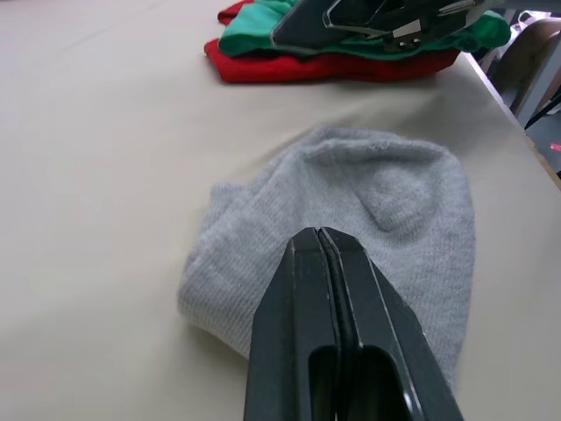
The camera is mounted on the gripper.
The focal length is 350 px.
I need to know if point (443,271) is closer than 7 centimetres to the camera. Return a boolean.
false
Which one's nearer, point (333,69) or point (466,291)? Reply in plain English.
Of point (333,69) and point (466,291), the camera is closer to point (466,291).
What distance separates point (222,297) from the camera? Reply in plain English.
The camera sees point (222,297) at a depth of 9.4 centimetres.
Does the camera see point (356,267) at a greater distance than point (190,286)? Return a boolean.
false
Point (454,253) is how far from the camera? Reply in plain English.
In this image, the depth of point (454,253) is roughly 11.0 centimetres.
Point (190,286) to point (466,291), how far? Reply in plain English.
As the crow flies, point (190,286) to point (466,291) is 8.2 centimetres.
